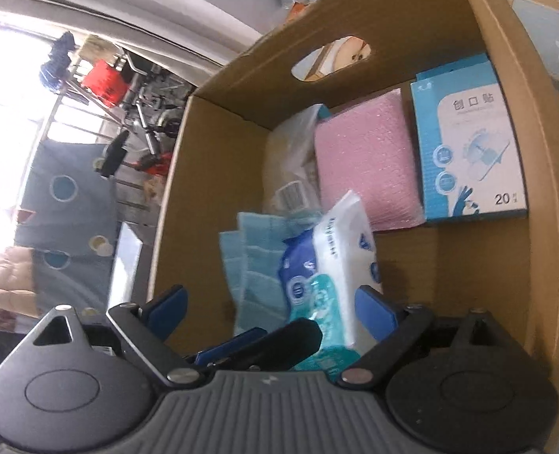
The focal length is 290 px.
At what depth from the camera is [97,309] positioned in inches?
71.39

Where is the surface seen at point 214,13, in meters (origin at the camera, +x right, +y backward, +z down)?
(-0.276, -1.020, -0.935)

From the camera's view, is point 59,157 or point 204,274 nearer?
point 204,274

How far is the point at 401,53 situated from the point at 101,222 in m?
2.15

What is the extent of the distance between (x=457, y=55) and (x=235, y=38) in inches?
51.05

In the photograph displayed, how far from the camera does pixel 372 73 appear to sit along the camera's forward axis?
0.746 feet

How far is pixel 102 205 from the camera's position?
1842mm

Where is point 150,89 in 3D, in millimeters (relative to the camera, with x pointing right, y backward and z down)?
(-698, -1370, -746)

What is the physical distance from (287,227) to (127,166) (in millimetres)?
1941

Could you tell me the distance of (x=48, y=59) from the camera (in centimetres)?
121.0

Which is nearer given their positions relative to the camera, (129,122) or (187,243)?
(187,243)

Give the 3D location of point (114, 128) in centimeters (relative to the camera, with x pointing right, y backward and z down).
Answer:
(-127.7, -194.1, -76.3)

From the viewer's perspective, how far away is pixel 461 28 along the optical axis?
0.15 m

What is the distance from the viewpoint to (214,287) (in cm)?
27.3

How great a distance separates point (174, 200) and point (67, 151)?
6.712ft

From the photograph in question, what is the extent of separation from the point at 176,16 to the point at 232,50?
329 millimetres

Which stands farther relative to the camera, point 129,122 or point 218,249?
point 129,122

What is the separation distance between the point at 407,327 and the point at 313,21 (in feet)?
0.73

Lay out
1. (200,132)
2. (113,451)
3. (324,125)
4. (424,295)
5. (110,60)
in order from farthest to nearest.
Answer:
1. (110,60)
2. (200,132)
3. (324,125)
4. (424,295)
5. (113,451)

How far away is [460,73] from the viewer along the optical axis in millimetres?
168

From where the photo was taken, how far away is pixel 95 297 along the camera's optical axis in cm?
180.5

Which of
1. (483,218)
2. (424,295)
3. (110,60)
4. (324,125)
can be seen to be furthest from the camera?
(110,60)

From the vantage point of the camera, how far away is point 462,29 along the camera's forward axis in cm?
15.2
